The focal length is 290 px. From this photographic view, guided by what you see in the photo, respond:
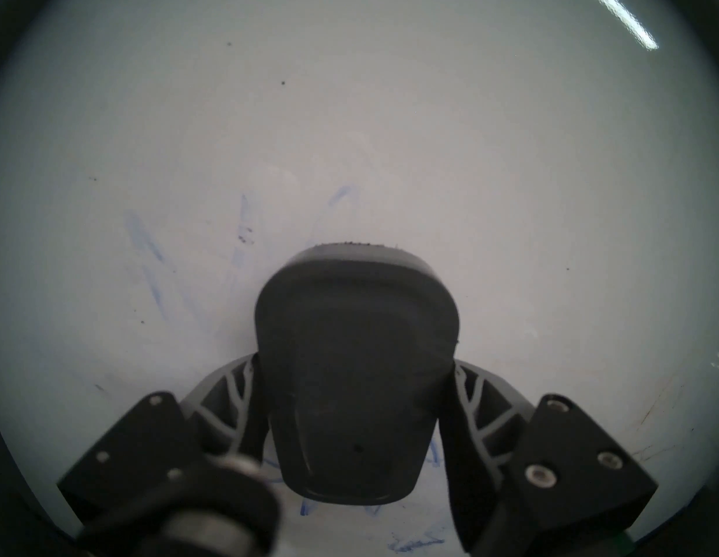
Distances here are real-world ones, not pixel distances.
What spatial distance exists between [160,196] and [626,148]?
175 millimetres

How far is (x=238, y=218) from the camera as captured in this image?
0.10 m

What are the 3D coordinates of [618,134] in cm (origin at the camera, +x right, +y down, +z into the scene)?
(9.9, -5.5, 8.7)

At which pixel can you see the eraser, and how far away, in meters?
(352, 374), 0.089 meters

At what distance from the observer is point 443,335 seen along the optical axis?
8.5 cm

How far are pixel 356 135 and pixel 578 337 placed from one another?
0.418 ft

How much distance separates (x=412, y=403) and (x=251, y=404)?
5.2 cm

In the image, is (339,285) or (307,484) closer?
(339,285)

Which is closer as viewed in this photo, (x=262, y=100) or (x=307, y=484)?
(x=262, y=100)

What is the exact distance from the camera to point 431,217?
0.10 meters

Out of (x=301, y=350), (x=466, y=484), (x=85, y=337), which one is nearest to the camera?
(x=466, y=484)

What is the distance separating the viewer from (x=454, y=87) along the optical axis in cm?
8.3

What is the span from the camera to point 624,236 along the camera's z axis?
102 mm

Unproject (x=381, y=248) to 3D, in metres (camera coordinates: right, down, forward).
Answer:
(0.007, -0.010, 0.095)

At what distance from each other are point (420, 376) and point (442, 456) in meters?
0.09

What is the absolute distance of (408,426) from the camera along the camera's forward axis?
99mm

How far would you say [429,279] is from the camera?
0.08m

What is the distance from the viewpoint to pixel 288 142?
8.7cm
